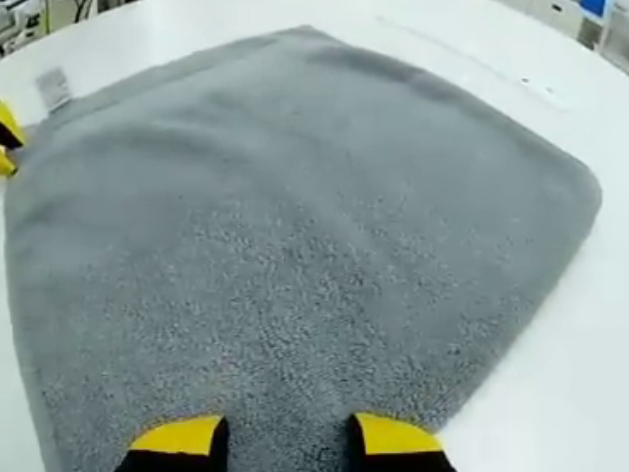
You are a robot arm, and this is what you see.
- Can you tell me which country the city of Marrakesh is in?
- Marrakesh is in Morocco.
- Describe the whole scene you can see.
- A grey towel with a small tag near one corner is spread out on a white surface. Two yellow and black gripper tips show at the bottom edge, and another yellow and black part shows at the left edge. Some equipment is partly visible in the upper corners of the background.
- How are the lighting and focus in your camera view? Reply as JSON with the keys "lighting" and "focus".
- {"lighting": "bright", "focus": "slightly soft"}
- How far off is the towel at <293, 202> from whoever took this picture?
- Looks like 19.4 cm.
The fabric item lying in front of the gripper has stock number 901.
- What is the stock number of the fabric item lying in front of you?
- Stock number 901
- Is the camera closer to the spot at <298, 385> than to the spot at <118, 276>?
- yes
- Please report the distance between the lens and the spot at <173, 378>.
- Somewhere near 13.0 cm.
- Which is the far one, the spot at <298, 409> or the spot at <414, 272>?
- The spot at <414, 272> is the farther one.
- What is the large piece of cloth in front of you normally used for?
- It is normally used for drying or wiping things.
